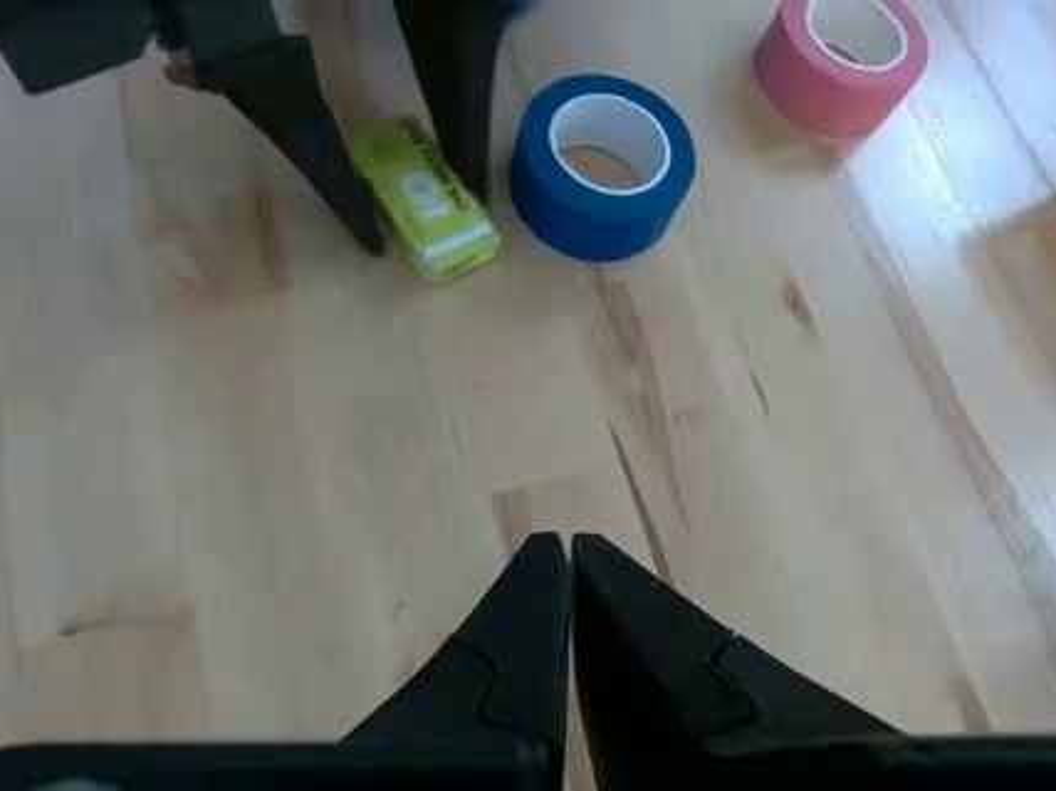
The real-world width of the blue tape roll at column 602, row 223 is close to six centimetres.
